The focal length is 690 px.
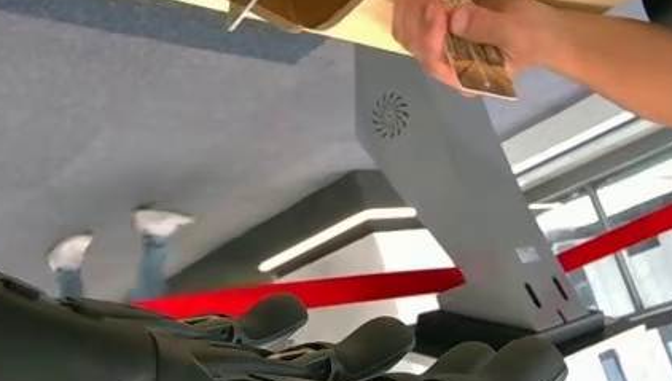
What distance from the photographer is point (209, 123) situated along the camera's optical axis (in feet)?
8.14

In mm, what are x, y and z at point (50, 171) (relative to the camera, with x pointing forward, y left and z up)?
(2530, 1030, 71)

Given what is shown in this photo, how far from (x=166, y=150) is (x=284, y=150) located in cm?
54.9

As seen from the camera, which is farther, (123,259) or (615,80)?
(123,259)

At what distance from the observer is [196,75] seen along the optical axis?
2.13m

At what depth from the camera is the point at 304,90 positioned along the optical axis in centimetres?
244.0

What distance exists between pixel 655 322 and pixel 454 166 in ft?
9.80

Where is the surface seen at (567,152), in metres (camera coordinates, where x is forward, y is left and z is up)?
(3.966, -1.367, 0.227)

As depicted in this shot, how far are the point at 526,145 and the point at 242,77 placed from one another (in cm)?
210.5

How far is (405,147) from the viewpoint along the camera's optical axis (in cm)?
133.3

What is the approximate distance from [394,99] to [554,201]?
3463mm

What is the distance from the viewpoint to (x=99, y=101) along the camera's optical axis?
2.12m

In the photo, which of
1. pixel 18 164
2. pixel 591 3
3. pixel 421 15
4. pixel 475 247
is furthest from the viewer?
pixel 18 164

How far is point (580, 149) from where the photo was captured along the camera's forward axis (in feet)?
13.17

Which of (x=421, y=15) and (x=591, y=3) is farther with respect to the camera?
(x=591, y=3)

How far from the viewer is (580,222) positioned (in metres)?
4.43

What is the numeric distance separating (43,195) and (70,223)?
429 mm

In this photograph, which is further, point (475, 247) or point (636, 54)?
point (475, 247)

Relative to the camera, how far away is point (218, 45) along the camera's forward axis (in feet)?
6.49

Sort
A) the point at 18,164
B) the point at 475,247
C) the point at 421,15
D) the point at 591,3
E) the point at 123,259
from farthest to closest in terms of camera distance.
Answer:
the point at 123,259, the point at 18,164, the point at 475,247, the point at 591,3, the point at 421,15

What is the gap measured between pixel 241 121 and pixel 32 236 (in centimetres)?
128.6

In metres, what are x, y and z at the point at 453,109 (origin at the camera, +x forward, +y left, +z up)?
(1.342, -0.232, 0.161)

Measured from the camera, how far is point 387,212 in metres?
3.58
